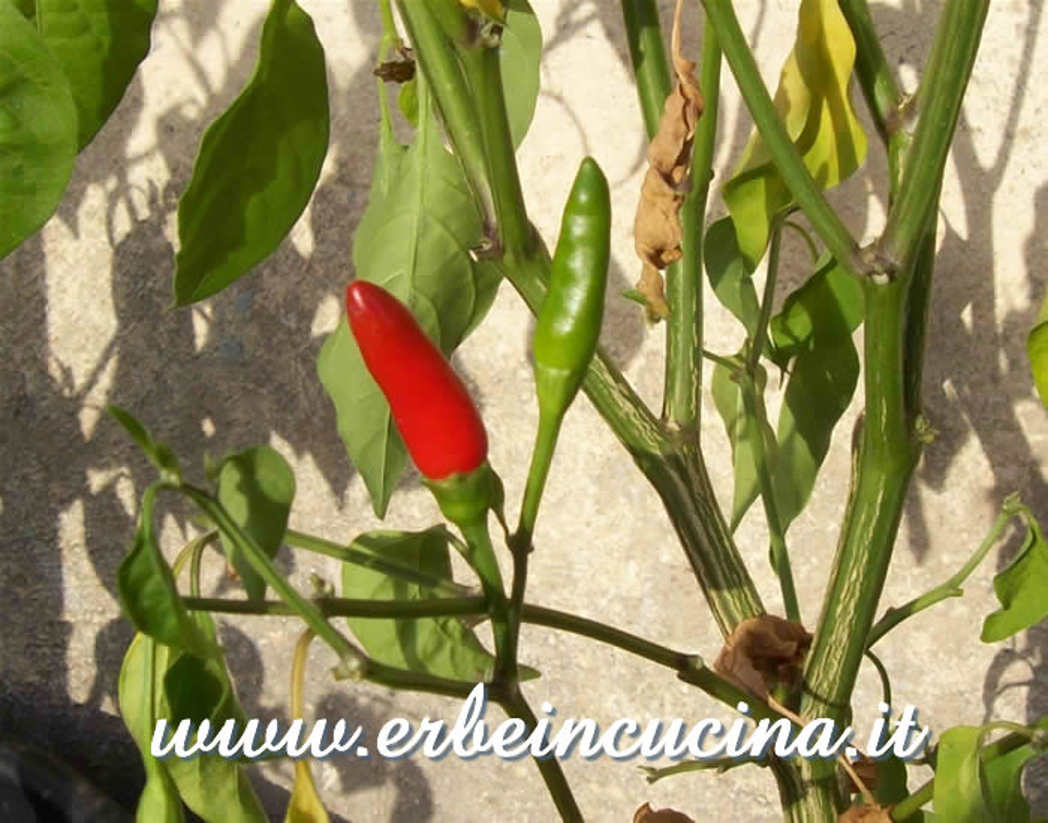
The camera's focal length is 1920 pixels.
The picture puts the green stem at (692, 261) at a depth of 0.29 m.
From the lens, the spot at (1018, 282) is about 0.38 m away.
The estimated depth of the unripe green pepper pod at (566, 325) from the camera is 0.23 m.
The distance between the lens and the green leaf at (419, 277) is 0.30 m.
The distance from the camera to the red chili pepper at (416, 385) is 0.24 m.
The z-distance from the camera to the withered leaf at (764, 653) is 0.30 m.
